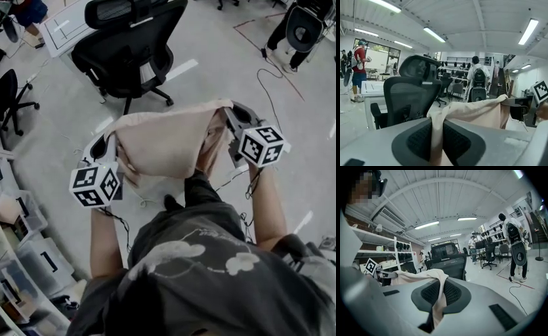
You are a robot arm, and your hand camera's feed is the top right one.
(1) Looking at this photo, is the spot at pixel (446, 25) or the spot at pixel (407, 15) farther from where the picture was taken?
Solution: the spot at pixel (446, 25)
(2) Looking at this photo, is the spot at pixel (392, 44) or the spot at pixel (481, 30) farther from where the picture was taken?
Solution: the spot at pixel (392, 44)
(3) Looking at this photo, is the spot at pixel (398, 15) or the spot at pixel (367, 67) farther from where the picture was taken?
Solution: the spot at pixel (367, 67)
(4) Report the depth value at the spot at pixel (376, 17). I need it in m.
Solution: roughly 1.64 m
